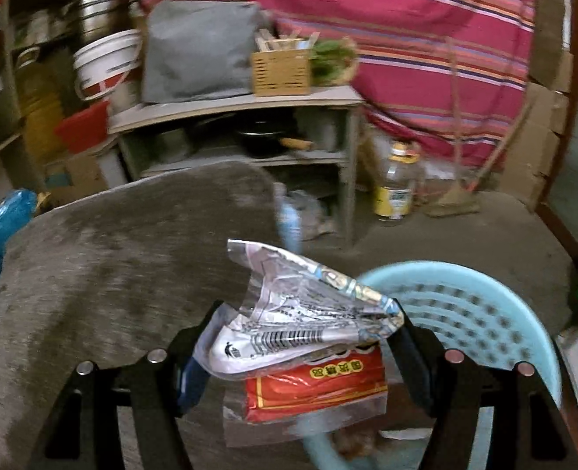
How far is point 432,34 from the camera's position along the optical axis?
767mm

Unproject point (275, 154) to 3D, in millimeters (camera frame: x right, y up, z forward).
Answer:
(-45, 250, 815)

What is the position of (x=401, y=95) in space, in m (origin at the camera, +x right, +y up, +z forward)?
(0.473, 0.596, 0.969)

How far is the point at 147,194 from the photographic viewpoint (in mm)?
421

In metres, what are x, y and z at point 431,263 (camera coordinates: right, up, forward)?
(0.149, -0.031, 0.253)

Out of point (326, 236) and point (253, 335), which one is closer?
point (253, 335)

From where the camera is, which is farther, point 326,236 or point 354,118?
point 326,236

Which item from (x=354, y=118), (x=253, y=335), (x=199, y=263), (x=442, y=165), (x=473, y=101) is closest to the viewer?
(x=253, y=335)

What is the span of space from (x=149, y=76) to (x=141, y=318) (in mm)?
926

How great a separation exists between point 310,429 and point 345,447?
264 millimetres

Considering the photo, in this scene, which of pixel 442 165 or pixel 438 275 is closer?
pixel 438 275

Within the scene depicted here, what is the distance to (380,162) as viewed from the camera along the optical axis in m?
1.01

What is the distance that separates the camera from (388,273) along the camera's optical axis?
0.821 ft

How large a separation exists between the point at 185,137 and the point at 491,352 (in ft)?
3.22

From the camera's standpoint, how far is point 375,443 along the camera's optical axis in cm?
26.7

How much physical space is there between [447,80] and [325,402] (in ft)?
4.20

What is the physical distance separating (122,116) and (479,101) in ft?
5.05

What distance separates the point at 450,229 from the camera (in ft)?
3.35

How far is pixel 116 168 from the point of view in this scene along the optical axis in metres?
0.74

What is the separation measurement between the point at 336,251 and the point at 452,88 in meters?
0.90

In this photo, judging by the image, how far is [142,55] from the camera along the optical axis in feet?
2.56

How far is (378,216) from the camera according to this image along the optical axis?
1.11 m

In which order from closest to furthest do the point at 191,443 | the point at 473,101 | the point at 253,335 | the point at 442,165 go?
1. the point at 253,335
2. the point at 191,443
3. the point at 473,101
4. the point at 442,165
